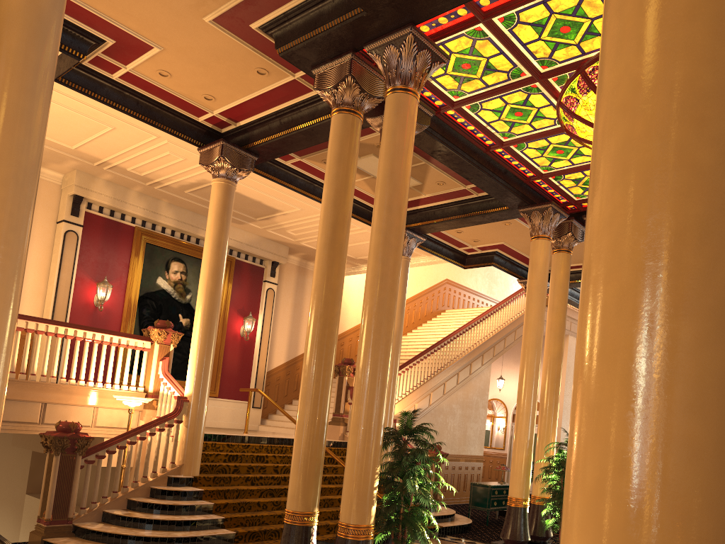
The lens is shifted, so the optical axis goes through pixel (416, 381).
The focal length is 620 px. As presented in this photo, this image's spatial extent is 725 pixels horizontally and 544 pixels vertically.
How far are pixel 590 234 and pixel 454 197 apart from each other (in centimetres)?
1071

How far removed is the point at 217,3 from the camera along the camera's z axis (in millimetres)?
6557

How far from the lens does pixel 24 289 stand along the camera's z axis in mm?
11842

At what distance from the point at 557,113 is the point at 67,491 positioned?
307 inches

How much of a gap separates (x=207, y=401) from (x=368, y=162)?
463 cm

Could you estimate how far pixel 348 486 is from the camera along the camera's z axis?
239 inches

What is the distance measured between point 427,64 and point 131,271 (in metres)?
9.13

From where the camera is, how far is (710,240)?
0.97 metres

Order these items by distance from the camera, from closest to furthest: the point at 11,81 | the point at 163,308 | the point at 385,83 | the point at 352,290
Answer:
the point at 11,81, the point at 385,83, the point at 163,308, the point at 352,290

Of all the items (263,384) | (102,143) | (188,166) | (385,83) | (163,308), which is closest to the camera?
(385,83)

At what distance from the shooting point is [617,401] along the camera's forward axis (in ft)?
3.30

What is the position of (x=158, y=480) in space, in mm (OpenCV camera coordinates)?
(-3547, 1394, 8685)

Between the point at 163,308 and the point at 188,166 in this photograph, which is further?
the point at 163,308

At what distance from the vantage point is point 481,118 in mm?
8400

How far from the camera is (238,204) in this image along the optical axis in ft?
42.9

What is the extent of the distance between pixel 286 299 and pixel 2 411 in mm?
13316

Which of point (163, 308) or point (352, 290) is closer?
point (163, 308)

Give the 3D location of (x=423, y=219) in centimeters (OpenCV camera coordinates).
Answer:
(19, -319, 1211)

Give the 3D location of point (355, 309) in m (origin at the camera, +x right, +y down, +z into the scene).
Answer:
(-1.72, -2.19, 18.81)

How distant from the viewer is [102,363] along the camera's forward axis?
929 cm

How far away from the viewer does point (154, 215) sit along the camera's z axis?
43.2ft

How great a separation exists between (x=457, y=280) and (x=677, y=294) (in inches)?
877

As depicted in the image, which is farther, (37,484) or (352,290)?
(352,290)
